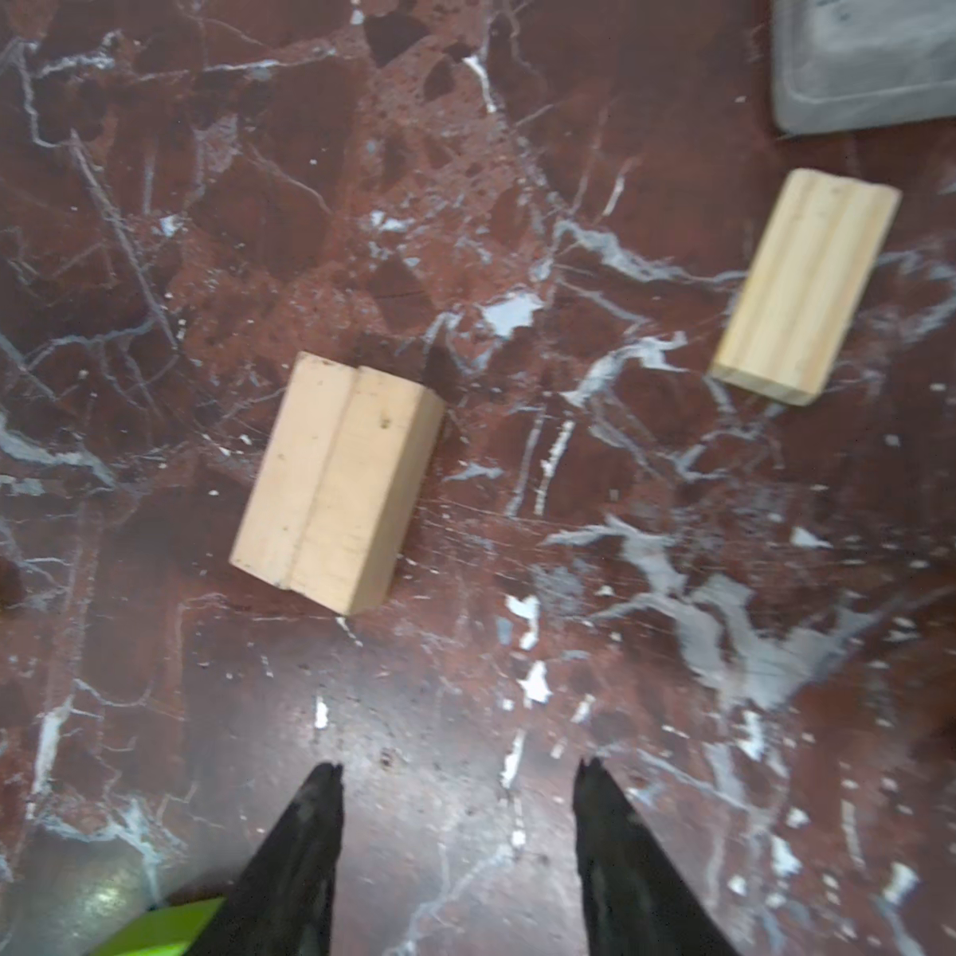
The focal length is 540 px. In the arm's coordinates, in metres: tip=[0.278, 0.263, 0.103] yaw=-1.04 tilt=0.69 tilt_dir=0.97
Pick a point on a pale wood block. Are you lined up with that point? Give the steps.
Pale wood block: at (319, 386)
Where the gripper would land if lowered vertically: (536, 680)
Error right in the image ≈ -0.068 m
Error up in the image ≈ 0.094 m
Image right, in the arm's axes = (cos(yaw), sin(yaw)) = (cos(-1.04), sin(-1.04)) = (0.506, -0.862)
Image up, in the arm's axes = (-sin(yaw), cos(yaw)) = (0.862, 0.506)
Move = error right × image right + error up × image up = -0.068 × (0.506, -0.862) + 0.094 × (0.862, 0.506) = (0.047, 0.106) m
Goal = tip + move = (0.278, 0.263) + (0.047, 0.106) = (0.325, 0.369) m
Length of the move = √(0.047² + 0.106²) = 0.116 m
Lined up (within 0.02 m)? 0.116 ≥ 0.02, so no
